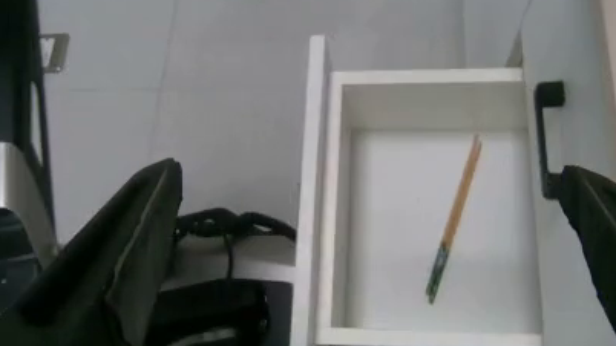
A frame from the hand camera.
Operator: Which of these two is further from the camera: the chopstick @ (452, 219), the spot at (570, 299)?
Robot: chopstick @ (452, 219)
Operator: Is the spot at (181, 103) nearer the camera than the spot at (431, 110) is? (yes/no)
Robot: no
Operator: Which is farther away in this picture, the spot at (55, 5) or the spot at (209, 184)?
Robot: spot at (55, 5)
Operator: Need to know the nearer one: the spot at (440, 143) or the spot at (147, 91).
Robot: spot at (440, 143)
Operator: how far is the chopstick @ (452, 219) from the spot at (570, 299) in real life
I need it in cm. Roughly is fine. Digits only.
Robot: 33
